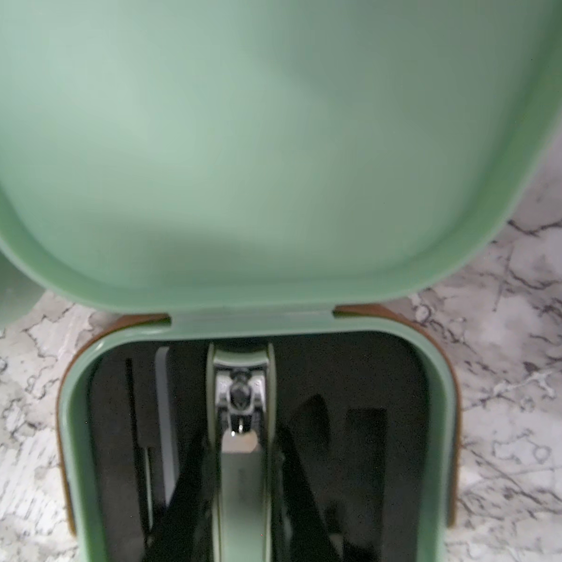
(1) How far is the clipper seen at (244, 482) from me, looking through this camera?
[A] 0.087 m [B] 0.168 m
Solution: A
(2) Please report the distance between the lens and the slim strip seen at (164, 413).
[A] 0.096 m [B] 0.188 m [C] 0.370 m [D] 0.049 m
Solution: A
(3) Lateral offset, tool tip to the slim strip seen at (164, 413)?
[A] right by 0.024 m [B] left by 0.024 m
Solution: B
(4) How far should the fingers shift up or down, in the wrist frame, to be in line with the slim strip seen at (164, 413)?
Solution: up by 0.010 m
